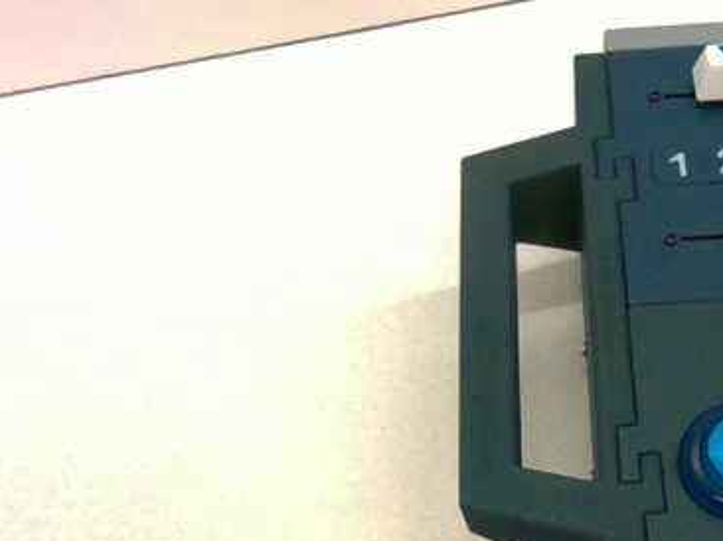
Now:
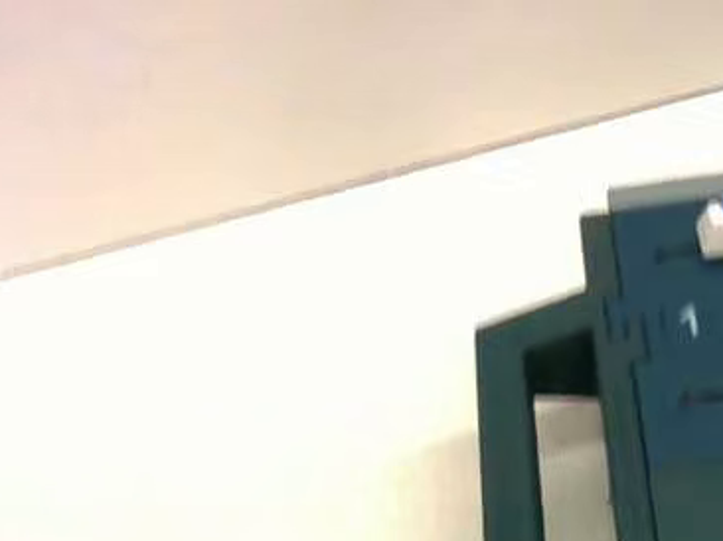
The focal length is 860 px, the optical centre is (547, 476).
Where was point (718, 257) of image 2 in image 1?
[712, 100]
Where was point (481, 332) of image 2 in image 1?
[467, 161]
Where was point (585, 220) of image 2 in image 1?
[579, 58]
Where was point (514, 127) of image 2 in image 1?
out of view
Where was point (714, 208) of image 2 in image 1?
[712, 49]
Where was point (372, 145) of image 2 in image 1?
out of view
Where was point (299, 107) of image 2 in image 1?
out of view
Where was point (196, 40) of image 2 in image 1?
out of view
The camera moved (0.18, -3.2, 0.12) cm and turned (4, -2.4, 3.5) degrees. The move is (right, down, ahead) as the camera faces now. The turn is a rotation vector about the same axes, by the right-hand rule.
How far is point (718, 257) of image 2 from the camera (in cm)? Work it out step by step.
Same point in image 1: (712, 100)
Lens distortion: small
Corrected for the turn = (712, 100) rotated by (-4, 2.4, -3.5) degrees = (723, 157)
Parallax in y = 157 - 257 = -100 px
Pixels from centre = 157 - 476 = -319 px
Depth = (focal length * move down - pixels from centre * move ahead) / parallax = (860 * (-3.2) - (-319) * 0.12) / (-100) = (-2752 - (-38.28)) / (-100) = -2713.72 / (-100) = 27.1 cm
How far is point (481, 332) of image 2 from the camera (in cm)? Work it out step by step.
Same point in image 1: (467, 161)
Lens distortion: small
Corrected for the turn = (467, 161) rotated by (-4, 2.4, -3.5) degrees = (488, 233)
Parallax in y = 233 - 332 = -99 px
Pixels from centre = 233 - 476 = -243 px
Depth = (focal length * move down - pixels from centre * move ahead) / parallax = (860 * (-3.2) - (-243) * 0.12) / (-99) = (-2752 - (-29.16)) / (-99) = -2722.84 / (-99) = 27.5 cm
